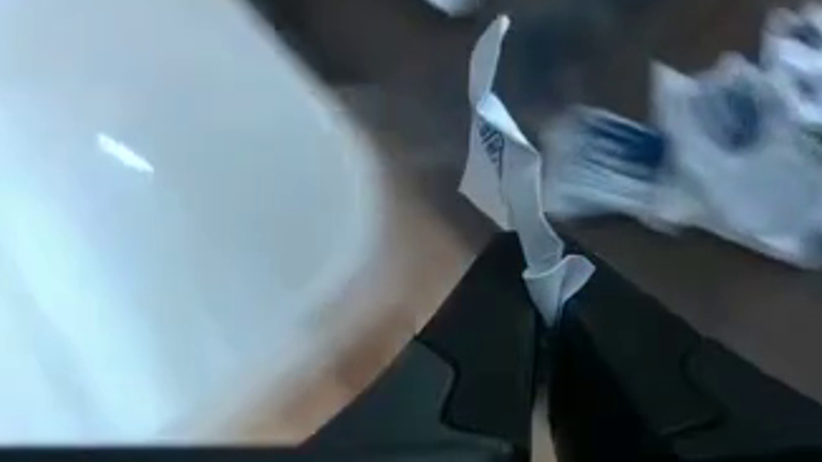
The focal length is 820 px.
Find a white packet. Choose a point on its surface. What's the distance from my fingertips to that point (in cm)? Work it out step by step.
Where the fingertips would meet: at (552, 274), depth ≈ 10.9 cm
White packet: at (755, 190), depth ≈ 24.0 cm
Forward = object depth − fingertip depth = 24.0 − 10.9 = 13.1 cm
Right of the fingertips ≈ 7.2 cm
Down from the fingertips ≈ -0.2 cm
Total distance = √(forward² + right² + down²) = √(13.1² + 7.2² + (-0.2)²) = 14.9 cm
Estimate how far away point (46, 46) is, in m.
0.324
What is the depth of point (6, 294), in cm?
28.4
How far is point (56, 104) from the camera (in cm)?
31.5
